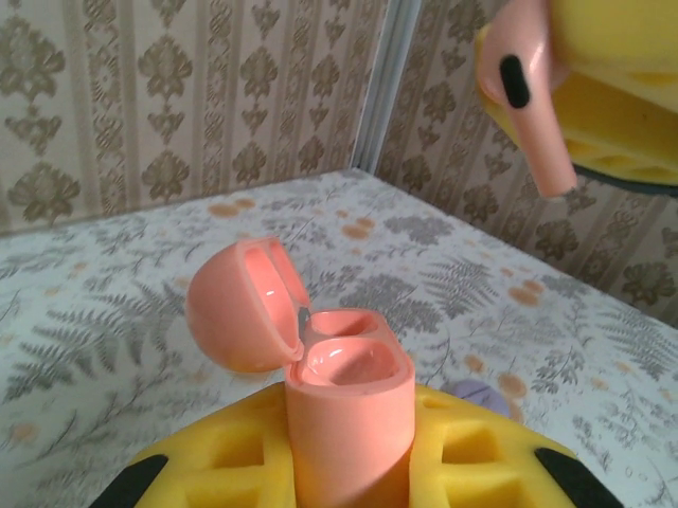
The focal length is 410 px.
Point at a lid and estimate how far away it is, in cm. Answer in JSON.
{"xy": [248, 302], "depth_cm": 6.1}
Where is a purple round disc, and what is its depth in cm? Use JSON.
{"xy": [471, 391], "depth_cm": 34.4}
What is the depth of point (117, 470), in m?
0.248
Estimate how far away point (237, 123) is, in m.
0.601
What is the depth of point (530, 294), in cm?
54.3
